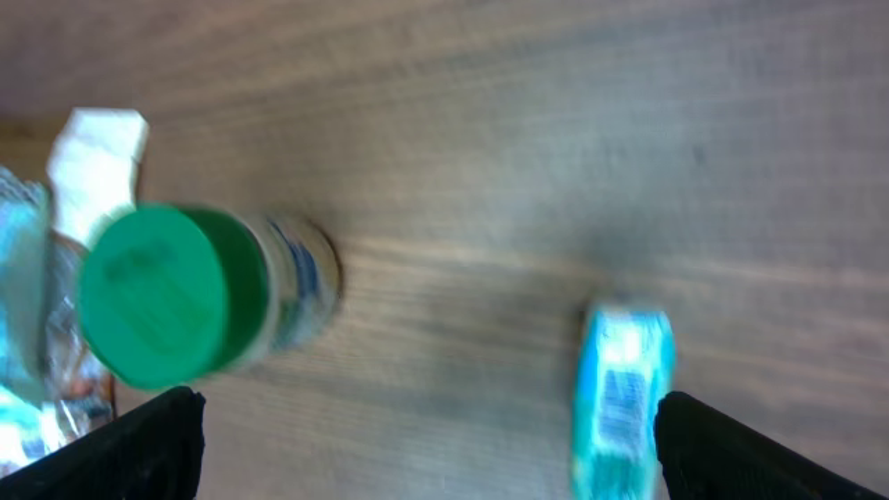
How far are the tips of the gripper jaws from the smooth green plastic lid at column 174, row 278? 11.0 centimetres
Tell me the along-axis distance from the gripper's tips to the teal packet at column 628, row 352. 4.7 centimetres
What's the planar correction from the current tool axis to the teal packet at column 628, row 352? right: 6.1 centimetres / down: 2.0 centimetres
